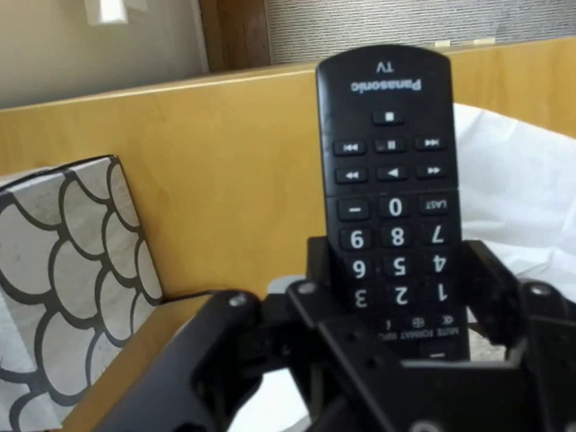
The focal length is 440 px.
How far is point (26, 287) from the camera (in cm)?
20.5
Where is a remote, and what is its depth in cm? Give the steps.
Pixel: (384, 87)
Endpoints: (325, 208), (458, 199)
Apparent span = √((458 - 325)² + (208 - 199)²) = 133 px
True span ≈ 4.8 cm
Distance = focal length × true span / apparent span = 440 × 4.8 / 133 = 15.9 cm
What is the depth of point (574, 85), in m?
0.274
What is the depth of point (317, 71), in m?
0.159
